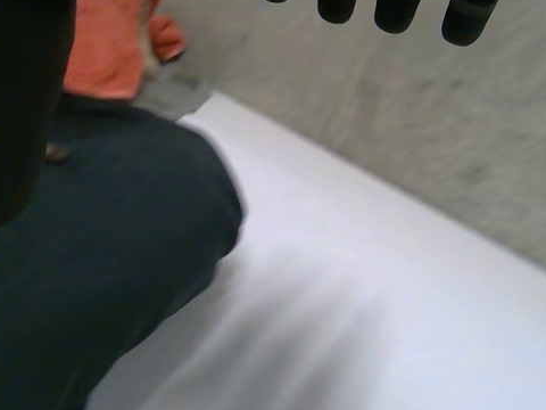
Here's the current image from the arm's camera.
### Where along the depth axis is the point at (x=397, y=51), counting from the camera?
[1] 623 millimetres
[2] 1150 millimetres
1

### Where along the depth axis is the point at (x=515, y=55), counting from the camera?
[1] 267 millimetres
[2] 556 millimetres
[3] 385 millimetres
2

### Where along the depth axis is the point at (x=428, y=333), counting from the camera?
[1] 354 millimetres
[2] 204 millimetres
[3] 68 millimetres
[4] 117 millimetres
1

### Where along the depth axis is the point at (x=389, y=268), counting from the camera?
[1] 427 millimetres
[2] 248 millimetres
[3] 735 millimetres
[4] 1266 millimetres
1

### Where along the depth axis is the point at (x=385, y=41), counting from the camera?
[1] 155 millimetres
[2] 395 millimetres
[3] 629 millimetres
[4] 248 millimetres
3

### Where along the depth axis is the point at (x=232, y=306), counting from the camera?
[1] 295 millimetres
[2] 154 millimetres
1

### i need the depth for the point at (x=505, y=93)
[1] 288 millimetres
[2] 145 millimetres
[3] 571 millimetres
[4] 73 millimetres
3

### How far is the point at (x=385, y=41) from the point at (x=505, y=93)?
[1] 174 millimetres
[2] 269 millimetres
1

